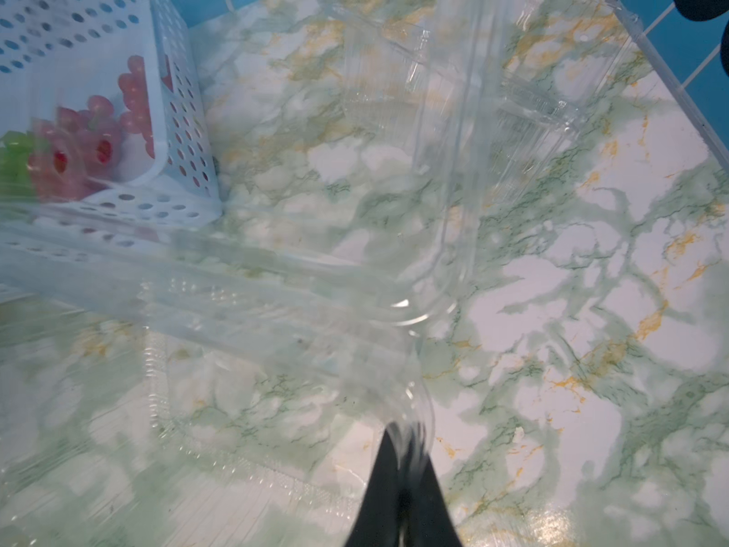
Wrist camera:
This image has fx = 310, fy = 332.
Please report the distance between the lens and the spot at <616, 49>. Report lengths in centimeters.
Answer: 27.0
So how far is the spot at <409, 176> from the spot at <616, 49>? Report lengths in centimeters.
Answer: 23.5
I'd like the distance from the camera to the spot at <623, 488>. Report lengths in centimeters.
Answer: 19.5
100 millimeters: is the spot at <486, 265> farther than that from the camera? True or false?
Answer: true
